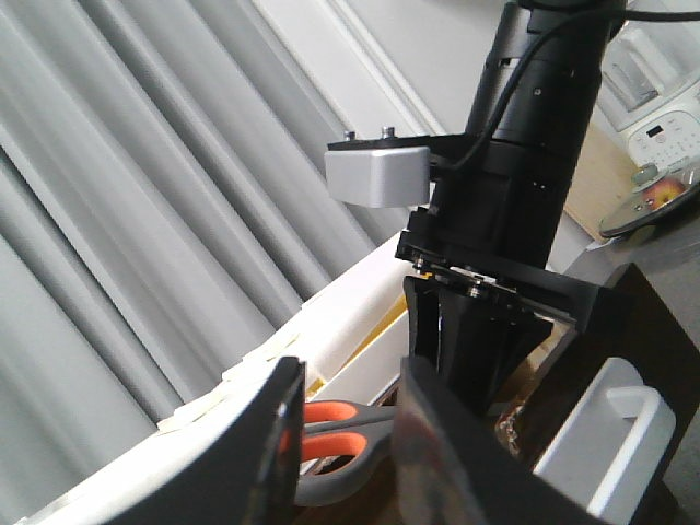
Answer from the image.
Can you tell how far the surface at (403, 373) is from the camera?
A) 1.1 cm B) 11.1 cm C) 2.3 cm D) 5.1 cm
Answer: B)
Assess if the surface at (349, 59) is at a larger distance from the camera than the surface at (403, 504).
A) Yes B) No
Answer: A)
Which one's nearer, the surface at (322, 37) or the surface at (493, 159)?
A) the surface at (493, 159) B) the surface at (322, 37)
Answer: A)
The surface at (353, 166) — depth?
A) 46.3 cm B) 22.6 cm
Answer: B)
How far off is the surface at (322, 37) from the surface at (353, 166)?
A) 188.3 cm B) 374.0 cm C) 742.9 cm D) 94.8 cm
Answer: D)
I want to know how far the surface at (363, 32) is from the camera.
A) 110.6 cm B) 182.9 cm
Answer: A)
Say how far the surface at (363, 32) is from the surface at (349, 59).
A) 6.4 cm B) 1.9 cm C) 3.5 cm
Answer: A)
